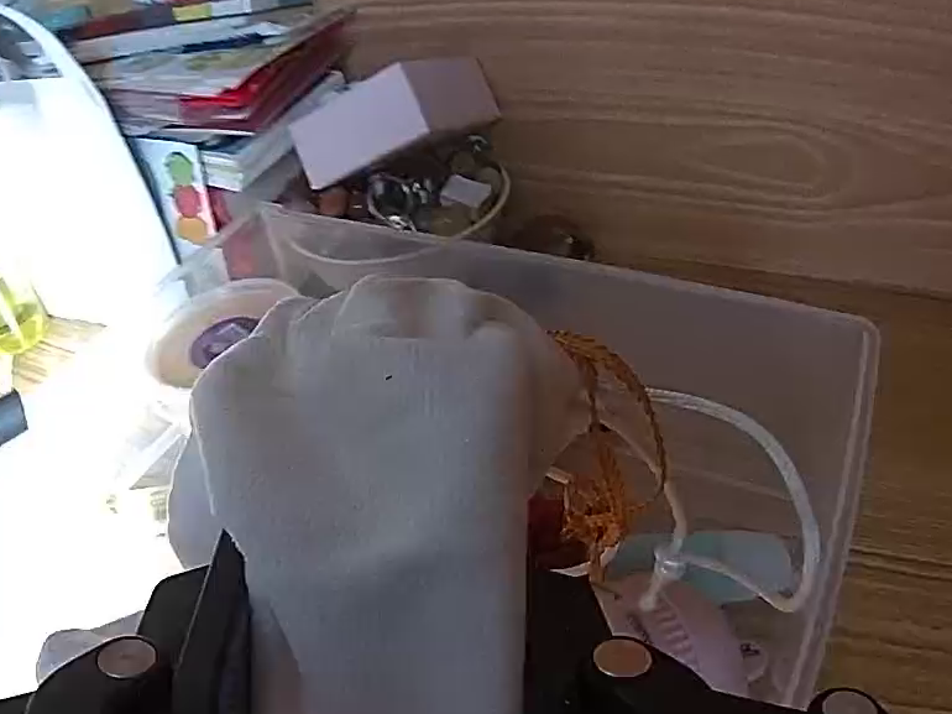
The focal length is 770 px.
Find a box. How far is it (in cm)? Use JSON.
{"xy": [408, 104], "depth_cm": 30.9}
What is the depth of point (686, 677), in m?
0.073
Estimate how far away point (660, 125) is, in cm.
32.8
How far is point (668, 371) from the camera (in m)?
0.257
